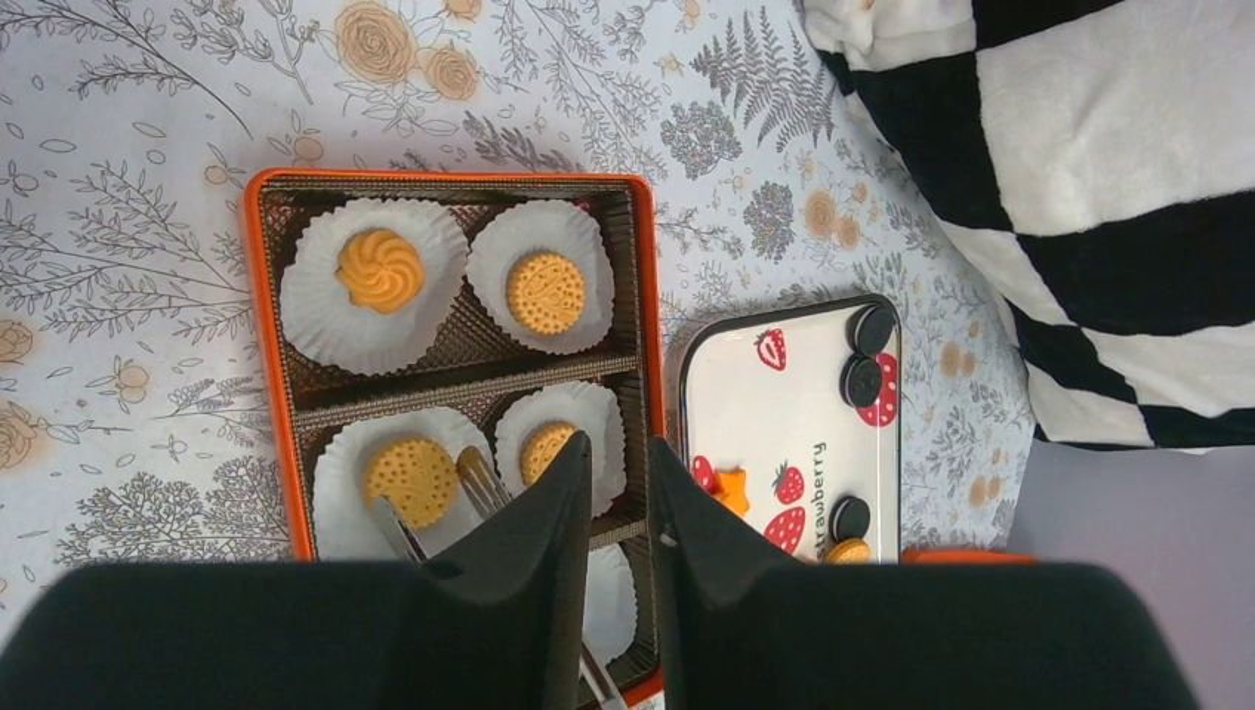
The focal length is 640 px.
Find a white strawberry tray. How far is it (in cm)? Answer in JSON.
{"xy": [768, 422], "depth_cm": 51.6}
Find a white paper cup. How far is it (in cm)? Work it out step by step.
Location: (367, 340)
Endpoints: (347, 368), (393, 200)
Size in pixels = √((393 - 347)² + (368 - 200)²) = 174 px
Real size ≈ 8.7 cm
Distance from the camera = focal length × real size / size in pixels = 640 × 8.7 / 174 = 32.0 cm
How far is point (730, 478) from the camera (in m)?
0.486
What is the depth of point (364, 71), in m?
0.320
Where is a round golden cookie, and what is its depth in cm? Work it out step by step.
Location: (412, 474)
Endpoints: (373, 458), (452, 499)
Size in pixels = √((452 - 373)² + (499 - 458)²) = 89 px
Real size ≈ 4.9 cm
Distance from the camera = focal length × real size / size in pixels = 640 × 4.9 / 89 = 35.2 cm
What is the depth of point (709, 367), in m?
0.473
